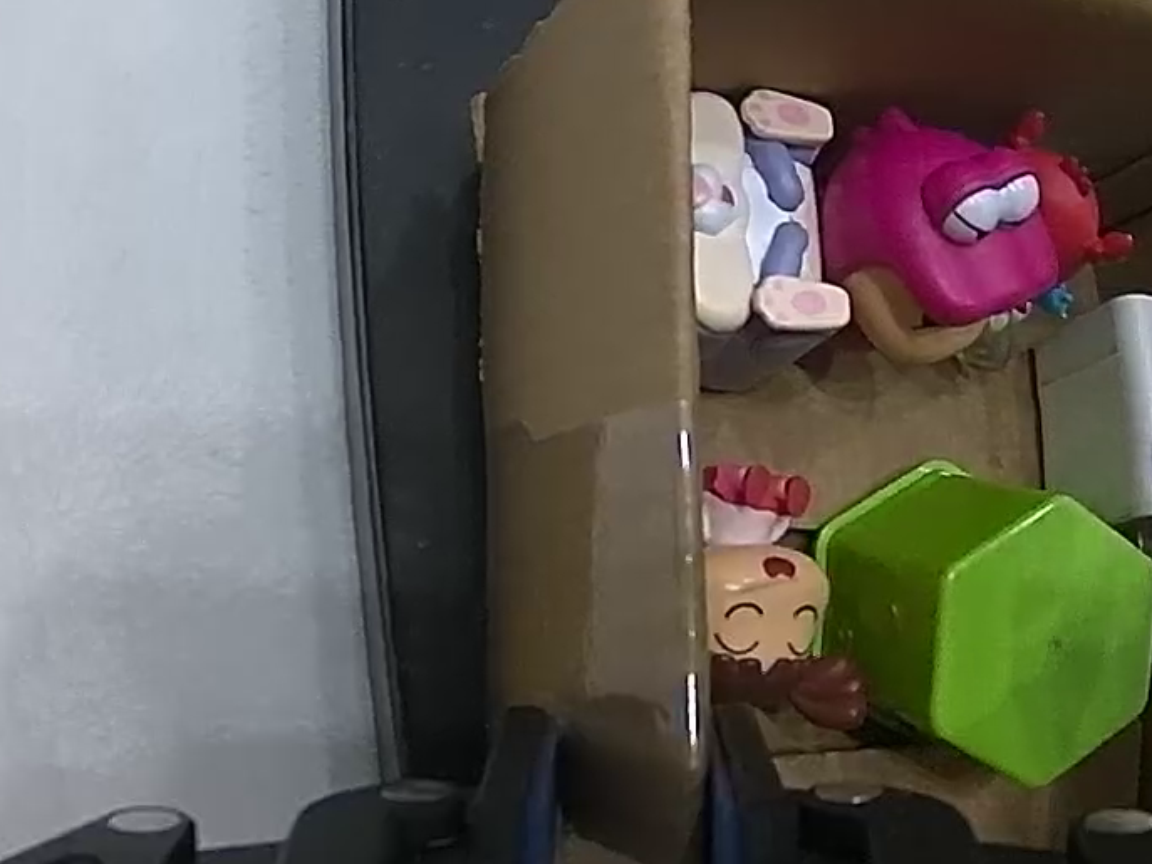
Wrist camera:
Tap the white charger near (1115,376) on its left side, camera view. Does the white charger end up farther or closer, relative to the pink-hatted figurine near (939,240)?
farther

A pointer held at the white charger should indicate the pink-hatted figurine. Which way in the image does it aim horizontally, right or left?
left

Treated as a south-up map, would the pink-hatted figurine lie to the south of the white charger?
yes

